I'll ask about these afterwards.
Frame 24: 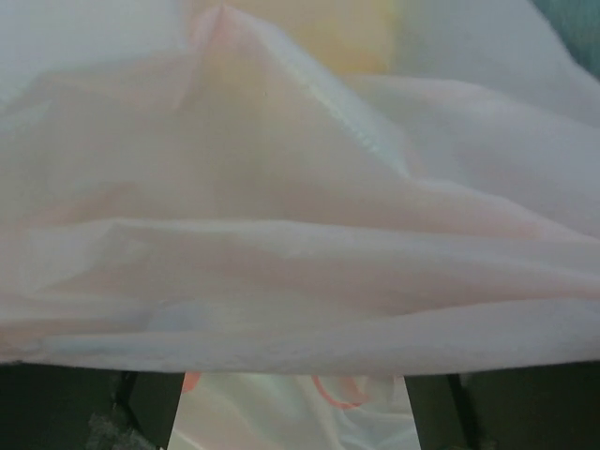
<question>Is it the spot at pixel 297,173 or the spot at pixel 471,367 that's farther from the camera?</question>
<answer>the spot at pixel 297,173</answer>
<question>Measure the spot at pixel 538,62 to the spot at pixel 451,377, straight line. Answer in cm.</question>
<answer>14.8 cm</answer>
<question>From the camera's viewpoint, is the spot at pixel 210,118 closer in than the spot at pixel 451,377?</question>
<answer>no</answer>
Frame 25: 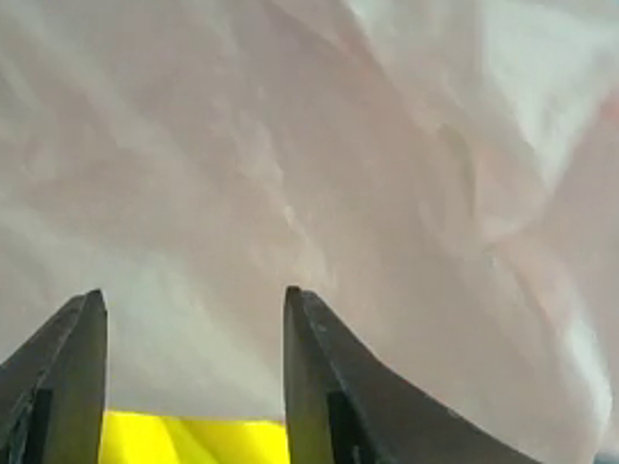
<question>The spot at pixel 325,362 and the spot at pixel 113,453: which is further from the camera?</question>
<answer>the spot at pixel 113,453</answer>
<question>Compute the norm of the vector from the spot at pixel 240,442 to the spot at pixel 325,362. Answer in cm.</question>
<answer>22.5 cm</answer>
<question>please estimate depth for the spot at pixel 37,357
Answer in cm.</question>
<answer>11.0 cm</answer>
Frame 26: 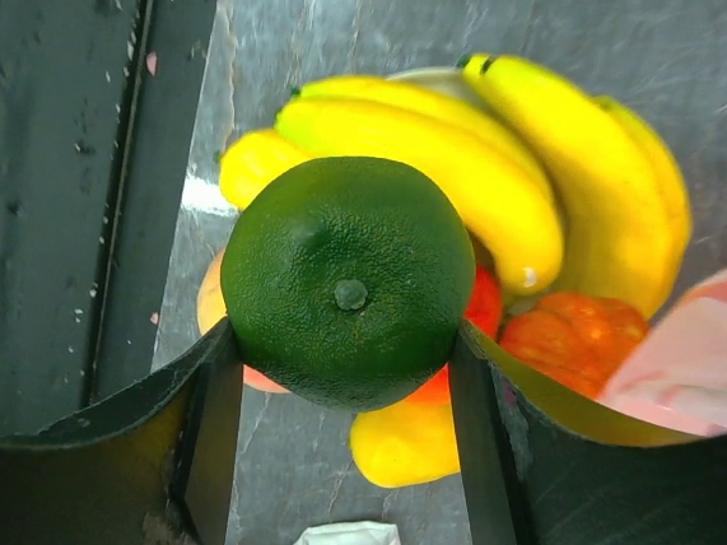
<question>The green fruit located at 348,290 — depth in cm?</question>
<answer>11.7 cm</answer>
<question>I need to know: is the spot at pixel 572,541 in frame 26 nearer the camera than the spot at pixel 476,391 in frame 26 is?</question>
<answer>yes</answer>
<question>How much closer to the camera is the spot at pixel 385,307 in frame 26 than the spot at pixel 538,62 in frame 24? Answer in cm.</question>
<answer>4.1 cm</answer>
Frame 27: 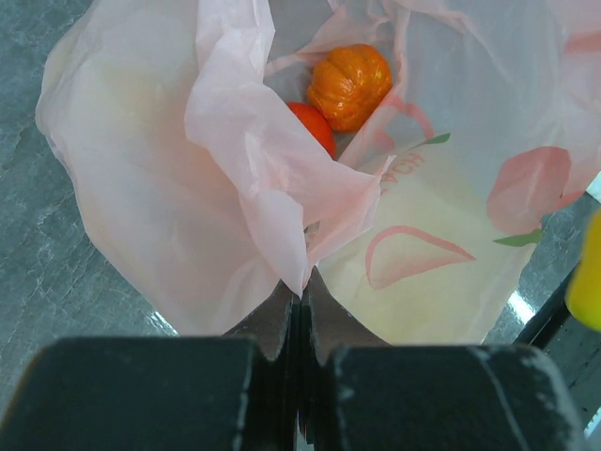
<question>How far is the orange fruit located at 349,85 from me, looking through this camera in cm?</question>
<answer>31.4 cm</answer>
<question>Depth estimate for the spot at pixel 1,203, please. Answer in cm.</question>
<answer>29.7 cm</answer>
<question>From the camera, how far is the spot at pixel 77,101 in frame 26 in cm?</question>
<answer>24.7 cm</answer>
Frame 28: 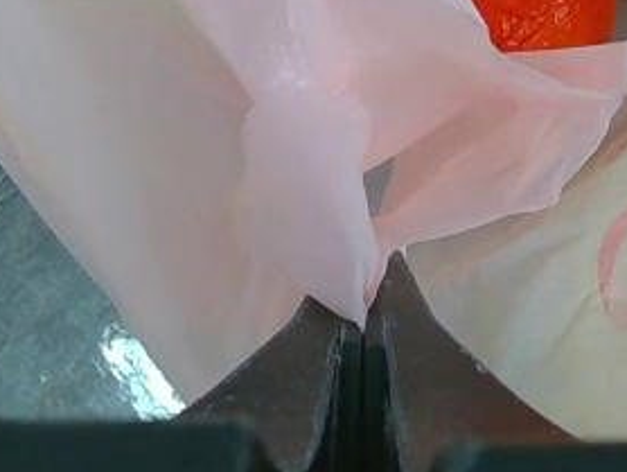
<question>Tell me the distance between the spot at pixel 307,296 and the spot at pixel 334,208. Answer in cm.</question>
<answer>1.3 cm</answer>
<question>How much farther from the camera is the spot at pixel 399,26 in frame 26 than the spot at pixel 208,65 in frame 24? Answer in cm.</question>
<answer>7.4 cm</answer>
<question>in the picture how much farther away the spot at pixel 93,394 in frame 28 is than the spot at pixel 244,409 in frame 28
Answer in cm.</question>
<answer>27.8 cm</answer>
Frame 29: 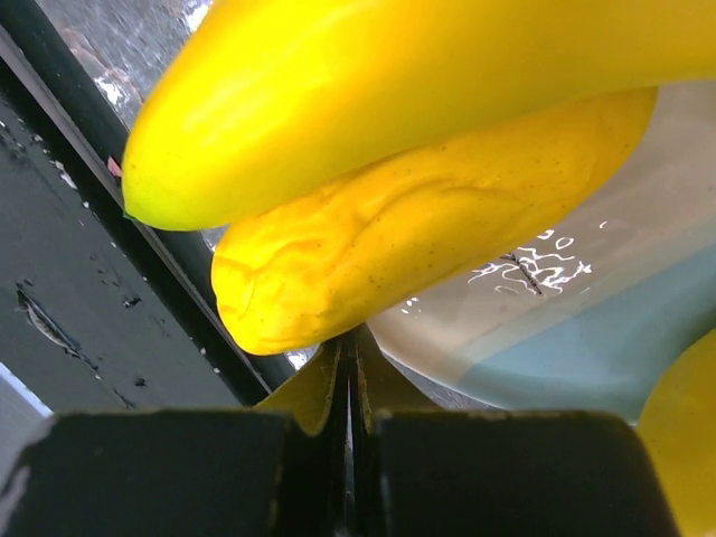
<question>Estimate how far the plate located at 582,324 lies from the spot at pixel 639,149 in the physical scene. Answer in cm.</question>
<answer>6.0 cm</answer>
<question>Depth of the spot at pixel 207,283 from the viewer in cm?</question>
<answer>19.6 cm</answer>
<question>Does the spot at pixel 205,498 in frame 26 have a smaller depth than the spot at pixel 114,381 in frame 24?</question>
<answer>no</answer>
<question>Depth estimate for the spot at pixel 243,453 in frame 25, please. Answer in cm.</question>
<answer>33.3 cm</answer>
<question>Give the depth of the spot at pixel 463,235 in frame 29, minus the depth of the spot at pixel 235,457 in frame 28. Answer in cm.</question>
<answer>5.2 cm</answer>
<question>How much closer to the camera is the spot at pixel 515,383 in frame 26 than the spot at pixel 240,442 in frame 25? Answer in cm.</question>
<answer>23.4 cm</answer>
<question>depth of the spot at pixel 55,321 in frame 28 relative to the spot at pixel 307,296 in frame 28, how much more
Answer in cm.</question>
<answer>23.8 cm</answer>
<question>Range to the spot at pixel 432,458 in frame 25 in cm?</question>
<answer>8.6 cm</answer>
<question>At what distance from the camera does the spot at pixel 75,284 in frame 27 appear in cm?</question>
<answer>30.9 cm</answer>
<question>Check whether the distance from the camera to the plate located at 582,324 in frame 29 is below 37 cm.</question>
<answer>yes</answer>
